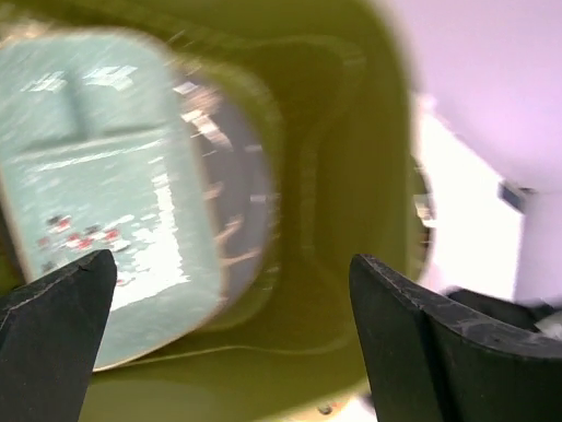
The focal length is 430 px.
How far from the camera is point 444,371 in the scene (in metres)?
0.08

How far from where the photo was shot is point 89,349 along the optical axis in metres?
0.12

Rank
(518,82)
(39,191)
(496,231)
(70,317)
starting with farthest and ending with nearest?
(496,231)
(518,82)
(39,191)
(70,317)

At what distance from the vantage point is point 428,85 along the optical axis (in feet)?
2.06

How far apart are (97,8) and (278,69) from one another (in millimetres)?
152

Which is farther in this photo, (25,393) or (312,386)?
(312,386)

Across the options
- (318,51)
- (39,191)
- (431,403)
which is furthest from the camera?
(318,51)

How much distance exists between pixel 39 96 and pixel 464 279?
68.1 cm

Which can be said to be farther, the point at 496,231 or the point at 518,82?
the point at 496,231

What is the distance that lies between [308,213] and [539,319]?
0.30 m

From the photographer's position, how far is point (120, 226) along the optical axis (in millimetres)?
263

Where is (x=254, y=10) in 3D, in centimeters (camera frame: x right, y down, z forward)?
(-1.9, -14.3, 30.4)

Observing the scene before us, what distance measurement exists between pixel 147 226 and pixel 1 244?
104 millimetres

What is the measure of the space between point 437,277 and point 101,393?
1.785 feet

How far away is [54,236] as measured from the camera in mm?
235

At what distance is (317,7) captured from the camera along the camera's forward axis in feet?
0.99

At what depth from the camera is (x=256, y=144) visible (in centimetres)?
37.5

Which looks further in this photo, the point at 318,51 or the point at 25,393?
the point at 318,51

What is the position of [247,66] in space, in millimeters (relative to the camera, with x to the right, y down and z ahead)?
(-30, -128, 380)

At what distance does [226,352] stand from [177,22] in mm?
254

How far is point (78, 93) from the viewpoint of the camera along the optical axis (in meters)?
0.25

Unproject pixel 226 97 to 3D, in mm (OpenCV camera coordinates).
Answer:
(-47, -98, 370)

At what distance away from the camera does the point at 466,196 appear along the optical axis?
734 mm
